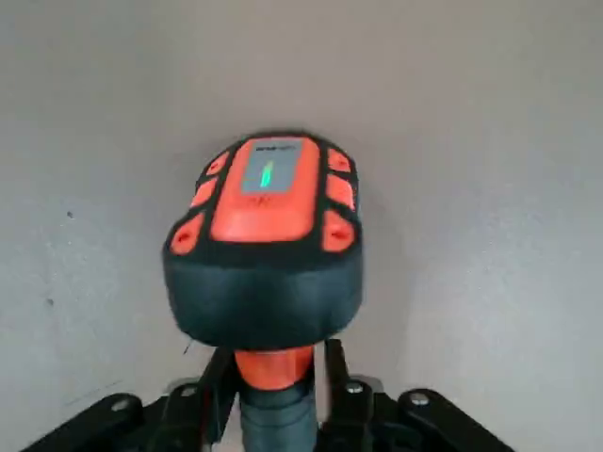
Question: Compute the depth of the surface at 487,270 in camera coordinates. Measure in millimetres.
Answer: 191 mm, roughly.

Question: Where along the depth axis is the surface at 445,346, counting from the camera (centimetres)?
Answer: Approximately 20.1 cm.

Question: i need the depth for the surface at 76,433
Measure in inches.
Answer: Its depth is about 3.5 in.

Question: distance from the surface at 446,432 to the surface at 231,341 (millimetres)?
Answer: Straight line: 60 mm.

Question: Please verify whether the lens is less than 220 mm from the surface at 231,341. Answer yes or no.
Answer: yes

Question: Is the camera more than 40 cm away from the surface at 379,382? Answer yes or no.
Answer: no

